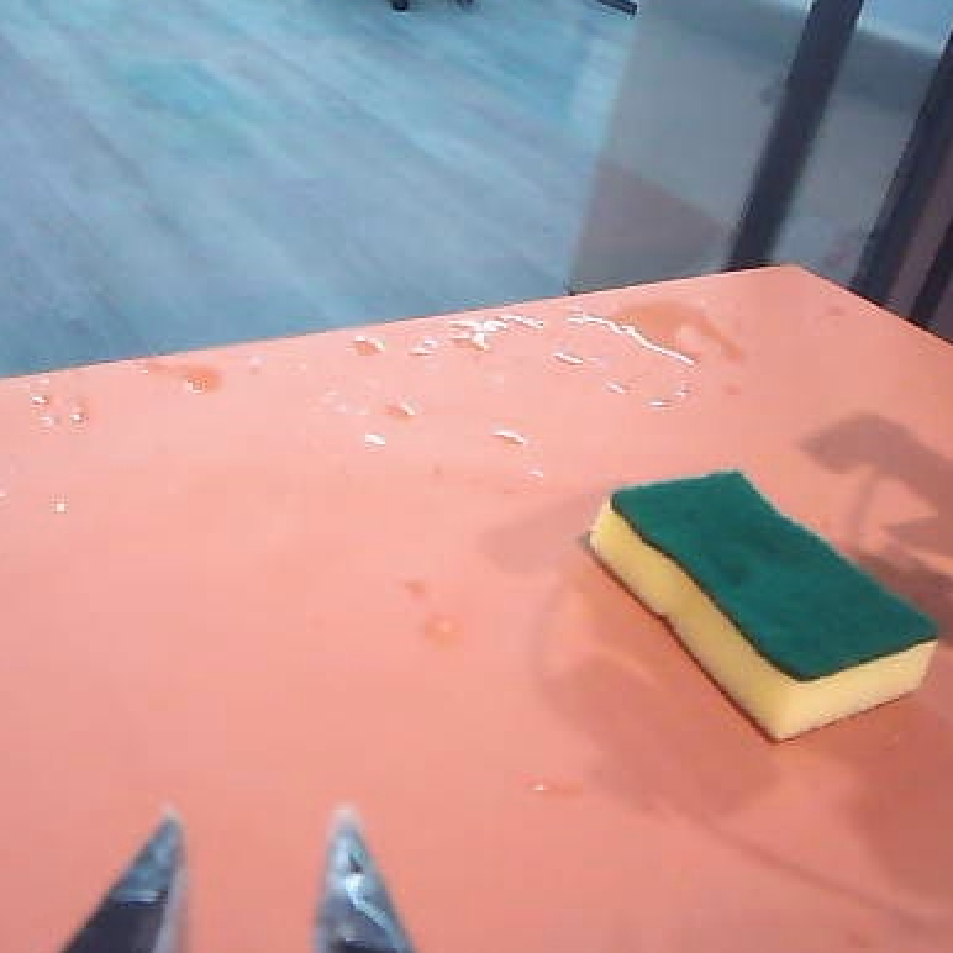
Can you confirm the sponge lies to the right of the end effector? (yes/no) Yes.
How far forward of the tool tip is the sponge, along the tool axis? 22.2 centimetres.
